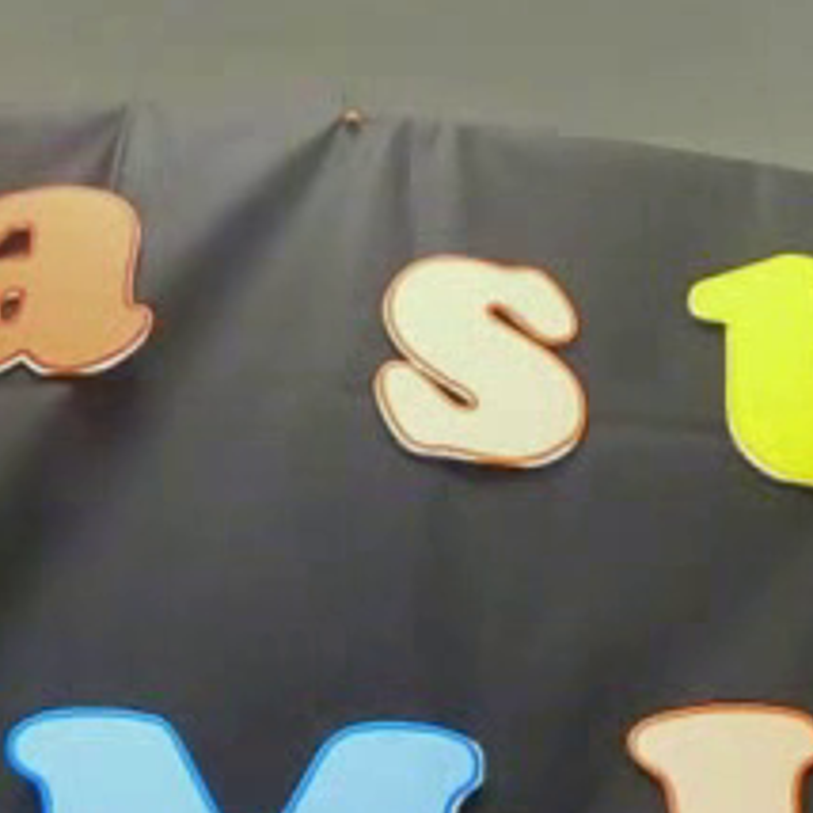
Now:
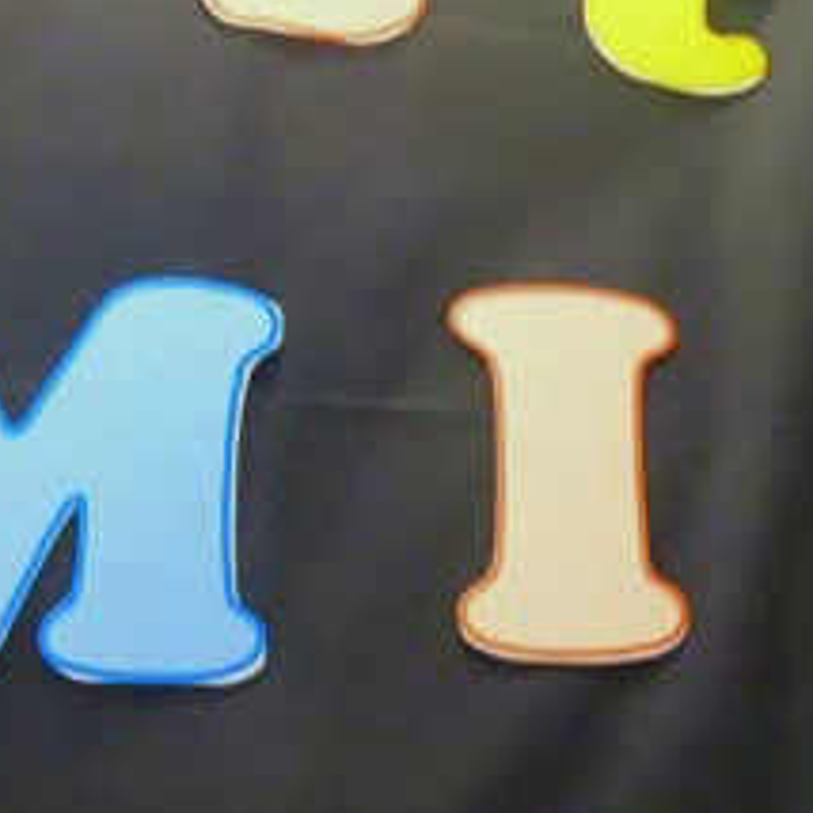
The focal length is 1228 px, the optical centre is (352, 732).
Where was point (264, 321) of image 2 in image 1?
[467, 760]
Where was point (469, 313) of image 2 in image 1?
[645, 738]
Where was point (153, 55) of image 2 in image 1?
[347, 481]
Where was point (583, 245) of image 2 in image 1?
[740, 655]
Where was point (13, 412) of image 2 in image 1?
out of view
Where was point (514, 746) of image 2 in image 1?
out of view
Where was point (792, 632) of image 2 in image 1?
out of view
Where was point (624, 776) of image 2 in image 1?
out of view
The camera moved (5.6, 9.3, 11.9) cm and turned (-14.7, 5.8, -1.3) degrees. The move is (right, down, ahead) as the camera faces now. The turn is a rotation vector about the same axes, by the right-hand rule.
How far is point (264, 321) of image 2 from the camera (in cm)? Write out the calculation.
In image 1: (467, 760)
Lens distortion: too large to triangulate
Depth ≈ 76.2 cm
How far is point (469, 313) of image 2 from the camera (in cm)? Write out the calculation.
In image 1: (645, 738)
Lens distortion: too large to triangulate
Depth ≈ 78.2 cm
